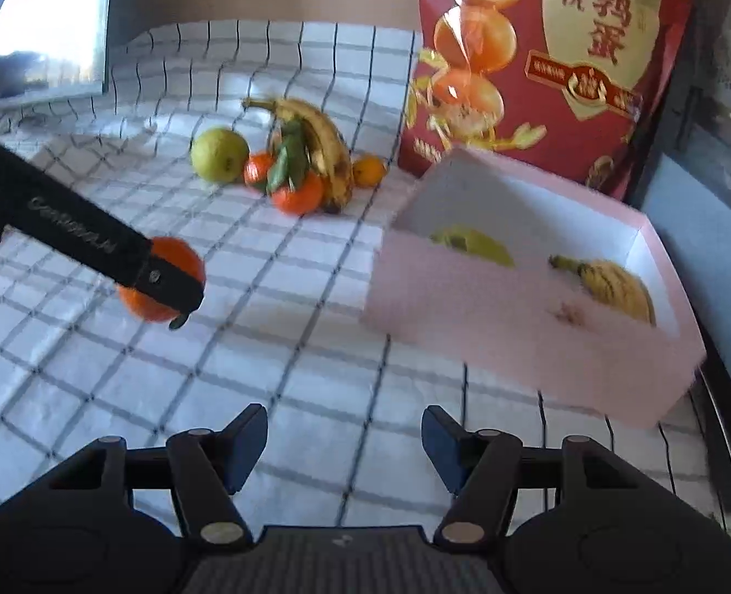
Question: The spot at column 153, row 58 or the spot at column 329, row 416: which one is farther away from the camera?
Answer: The spot at column 153, row 58.

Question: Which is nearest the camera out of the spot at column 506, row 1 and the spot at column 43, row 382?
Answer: The spot at column 43, row 382.

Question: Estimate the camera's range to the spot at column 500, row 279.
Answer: 19.5 centimeters.

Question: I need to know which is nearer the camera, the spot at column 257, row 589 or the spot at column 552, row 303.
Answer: The spot at column 257, row 589.

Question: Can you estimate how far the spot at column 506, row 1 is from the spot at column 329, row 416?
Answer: 37.8 centimeters.

